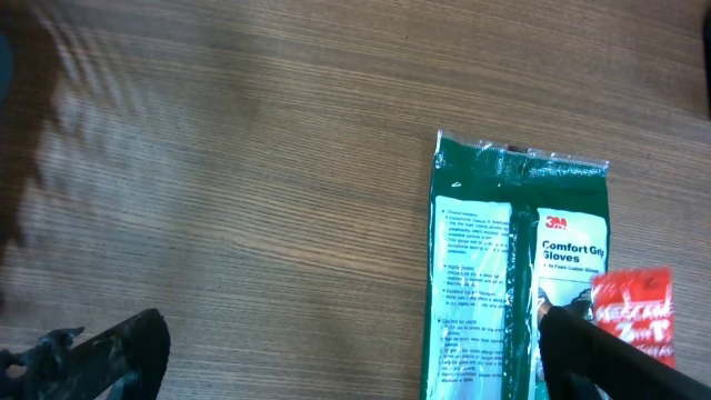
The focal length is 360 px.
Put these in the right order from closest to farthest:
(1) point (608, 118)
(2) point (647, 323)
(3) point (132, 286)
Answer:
(3) point (132, 286) → (2) point (647, 323) → (1) point (608, 118)

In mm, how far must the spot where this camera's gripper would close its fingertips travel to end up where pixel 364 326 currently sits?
140

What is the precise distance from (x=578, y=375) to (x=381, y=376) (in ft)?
0.55

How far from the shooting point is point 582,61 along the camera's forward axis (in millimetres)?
278

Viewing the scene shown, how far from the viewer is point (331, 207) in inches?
9.25

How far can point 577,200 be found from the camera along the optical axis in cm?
25.2

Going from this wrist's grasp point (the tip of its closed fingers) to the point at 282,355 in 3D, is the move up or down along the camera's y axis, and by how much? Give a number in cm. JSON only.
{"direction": "down", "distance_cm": 6.0}

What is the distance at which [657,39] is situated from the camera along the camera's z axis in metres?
0.29

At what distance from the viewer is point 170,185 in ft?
0.73

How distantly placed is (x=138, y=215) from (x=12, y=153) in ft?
0.27

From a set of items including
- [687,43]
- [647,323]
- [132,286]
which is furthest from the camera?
[687,43]

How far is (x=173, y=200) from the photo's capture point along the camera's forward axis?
0.729 feet

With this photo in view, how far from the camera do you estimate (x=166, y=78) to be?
232 millimetres

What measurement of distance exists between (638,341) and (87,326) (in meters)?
0.35

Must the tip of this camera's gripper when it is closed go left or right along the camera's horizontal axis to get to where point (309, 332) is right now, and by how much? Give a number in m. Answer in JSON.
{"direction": "left", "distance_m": 0.029}

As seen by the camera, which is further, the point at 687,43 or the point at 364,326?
the point at 687,43

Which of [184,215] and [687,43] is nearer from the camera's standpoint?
[184,215]

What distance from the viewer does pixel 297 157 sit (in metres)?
0.24

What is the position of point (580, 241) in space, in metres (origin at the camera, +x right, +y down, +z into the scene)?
(0.151, 0.028, 0.243)

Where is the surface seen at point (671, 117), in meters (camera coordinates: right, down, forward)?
(0.248, -0.066, 0.282)

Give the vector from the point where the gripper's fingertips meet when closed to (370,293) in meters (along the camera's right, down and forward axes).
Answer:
(0.009, 0.026, 0.135)

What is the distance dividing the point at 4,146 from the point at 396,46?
0.26 metres

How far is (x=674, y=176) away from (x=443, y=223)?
0.20m

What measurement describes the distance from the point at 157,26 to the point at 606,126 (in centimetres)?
32.9

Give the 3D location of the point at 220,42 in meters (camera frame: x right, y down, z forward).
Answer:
(-0.092, -0.106, 0.241)

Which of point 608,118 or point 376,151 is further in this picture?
point 608,118

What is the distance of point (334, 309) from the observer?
0.742ft
